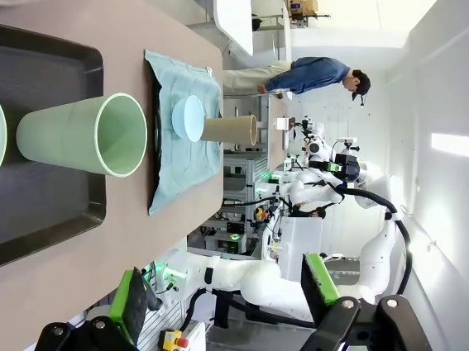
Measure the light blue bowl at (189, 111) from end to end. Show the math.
Actual size ≈ 11.0 cm
Opposite edges: (188, 97), (188, 139)
Size in pixels = 139 - 97 = 42 px
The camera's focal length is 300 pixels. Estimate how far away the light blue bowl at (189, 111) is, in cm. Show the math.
Depth = focal length · actual size / size in pixels = 300 · 11.0 / 42 = 78.6 cm
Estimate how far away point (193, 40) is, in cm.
99.8
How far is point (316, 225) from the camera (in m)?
2.788
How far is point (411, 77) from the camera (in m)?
3.928
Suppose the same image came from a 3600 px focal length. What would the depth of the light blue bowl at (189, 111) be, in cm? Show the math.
Depth = focal length · actual size / size in pixels = 3600 · 11.0 / 42 = 942.9 cm
